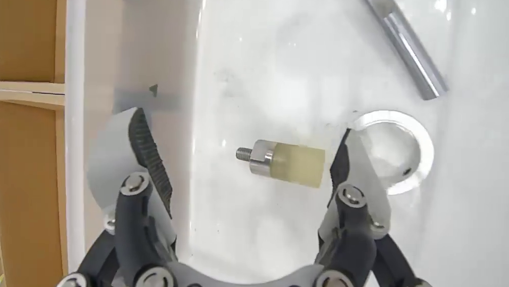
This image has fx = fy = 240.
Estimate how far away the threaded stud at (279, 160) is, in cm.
16.2
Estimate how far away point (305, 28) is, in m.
0.164
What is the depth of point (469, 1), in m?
0.126
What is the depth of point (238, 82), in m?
0.187
